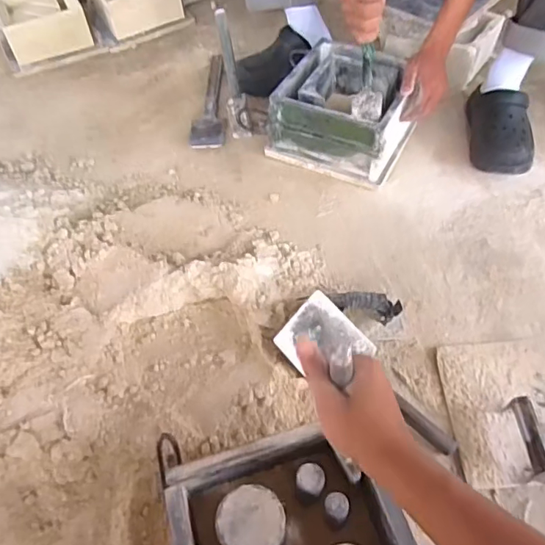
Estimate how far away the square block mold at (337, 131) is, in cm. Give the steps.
Edge pixels: (274, 91), (411, 133)
Actual span parallel to the image plane ≈ 28.7 cm
Span in pixels = sqrt((411 - 274)^2 + (133 - 91)^2) = 143 px
Focal length ≈ 510 px
Depth = focal length * actual span / span in pixels = 510 * 28.7 / 143 = 102.4 cm
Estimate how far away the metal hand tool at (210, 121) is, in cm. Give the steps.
Edge pixels: (211, 56), (211, 148)
Actual span parallel to the image plane ≈ 21.3 cm
Span in pixels = 148 - 56 = 92 px
Depth = focal length * actual span / span in pixels = 510 * 21.3 / 92 = 118.1 cm
